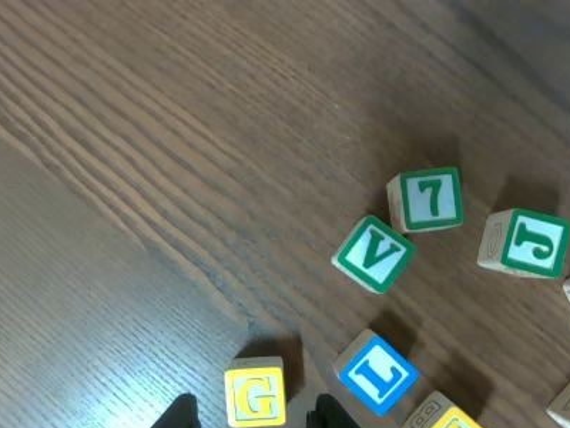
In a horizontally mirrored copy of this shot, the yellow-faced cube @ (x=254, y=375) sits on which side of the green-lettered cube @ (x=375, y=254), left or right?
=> right
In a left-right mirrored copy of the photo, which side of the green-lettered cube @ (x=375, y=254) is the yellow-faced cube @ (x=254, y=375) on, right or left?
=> right
